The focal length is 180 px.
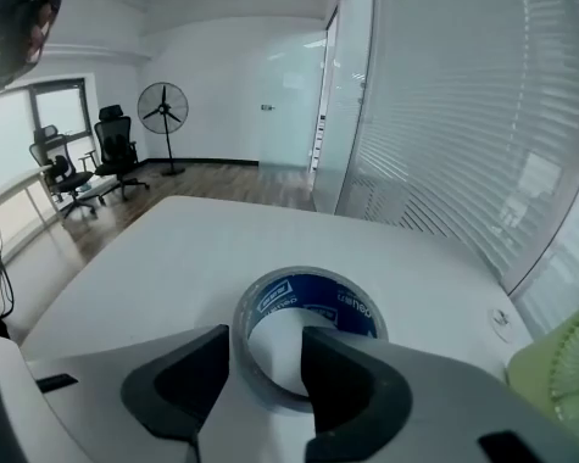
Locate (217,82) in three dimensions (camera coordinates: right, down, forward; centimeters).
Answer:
(-96.1, -208.7, 202.7)

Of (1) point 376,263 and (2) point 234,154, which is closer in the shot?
(1) point 376,263

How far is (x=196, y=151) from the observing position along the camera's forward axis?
2602 millimetres

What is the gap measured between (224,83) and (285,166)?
1.491 m

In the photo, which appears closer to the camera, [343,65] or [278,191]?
[343,65]

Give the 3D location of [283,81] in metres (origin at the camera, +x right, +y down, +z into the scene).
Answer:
(-0.048, -1.998, 2.047)

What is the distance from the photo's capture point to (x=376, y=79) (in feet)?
2.368

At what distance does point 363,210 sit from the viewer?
880mm

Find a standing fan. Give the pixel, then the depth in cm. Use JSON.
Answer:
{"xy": [163, 115], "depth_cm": 177.3}

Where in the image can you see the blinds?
[467,102]

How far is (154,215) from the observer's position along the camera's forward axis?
30.7 cm

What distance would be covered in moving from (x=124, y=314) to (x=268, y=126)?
2.733m

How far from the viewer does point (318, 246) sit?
0.297 m

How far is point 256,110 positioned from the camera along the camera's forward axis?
2264 millimetres

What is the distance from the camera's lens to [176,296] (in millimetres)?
180

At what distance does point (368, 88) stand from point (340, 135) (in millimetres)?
441

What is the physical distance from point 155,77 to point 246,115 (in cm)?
162.7

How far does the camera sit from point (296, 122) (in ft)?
7.719

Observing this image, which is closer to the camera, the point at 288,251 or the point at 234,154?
the point at 288,251
